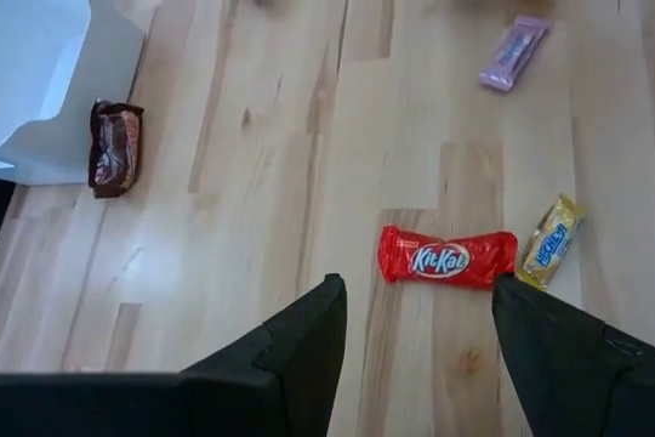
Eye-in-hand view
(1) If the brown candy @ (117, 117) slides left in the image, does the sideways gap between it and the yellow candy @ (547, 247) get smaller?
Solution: no
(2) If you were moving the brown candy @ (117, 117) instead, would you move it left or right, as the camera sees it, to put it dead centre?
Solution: right
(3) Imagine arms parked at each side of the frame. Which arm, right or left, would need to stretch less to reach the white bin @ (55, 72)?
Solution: left
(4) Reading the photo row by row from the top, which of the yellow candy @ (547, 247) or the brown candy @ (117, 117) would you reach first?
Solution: the brown candy
